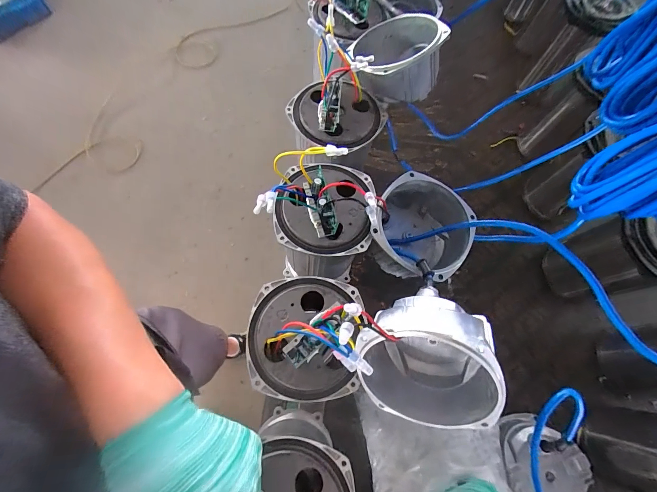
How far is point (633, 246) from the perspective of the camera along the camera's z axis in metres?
0.466

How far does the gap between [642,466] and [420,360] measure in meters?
0.390

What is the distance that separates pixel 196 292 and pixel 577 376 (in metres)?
1.330

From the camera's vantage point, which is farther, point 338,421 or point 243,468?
point 338,421

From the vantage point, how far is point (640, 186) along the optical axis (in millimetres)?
305

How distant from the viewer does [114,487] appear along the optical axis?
20.1 centimetres

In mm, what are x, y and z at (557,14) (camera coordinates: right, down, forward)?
(587, -595, 793)

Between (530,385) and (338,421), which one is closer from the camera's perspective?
(338,421)

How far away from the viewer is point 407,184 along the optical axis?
1.412ft

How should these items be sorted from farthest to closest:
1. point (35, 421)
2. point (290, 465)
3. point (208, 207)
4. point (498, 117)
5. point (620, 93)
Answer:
point (208, 207)
point (498, 117)
point (620, 93)
point (290, 465)
point (35, 421)

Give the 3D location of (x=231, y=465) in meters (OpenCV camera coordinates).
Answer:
(-0.069, 0.155, 0.218)

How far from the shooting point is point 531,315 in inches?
23.51

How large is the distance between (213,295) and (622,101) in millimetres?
1376

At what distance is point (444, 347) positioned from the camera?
35.4 centimetres

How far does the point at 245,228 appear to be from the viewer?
1455 millimetres

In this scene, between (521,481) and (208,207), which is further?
(208,207)

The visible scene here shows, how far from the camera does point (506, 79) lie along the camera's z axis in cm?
85.4

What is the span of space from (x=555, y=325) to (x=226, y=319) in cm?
112.6

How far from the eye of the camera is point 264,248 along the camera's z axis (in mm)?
1414

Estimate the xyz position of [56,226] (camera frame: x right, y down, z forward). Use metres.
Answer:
(-0.249, -0.018, 0.283)

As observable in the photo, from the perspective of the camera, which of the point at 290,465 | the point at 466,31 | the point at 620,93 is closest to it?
the point at 290,465

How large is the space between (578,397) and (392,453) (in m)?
0.259

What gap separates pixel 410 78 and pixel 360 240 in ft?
0.819
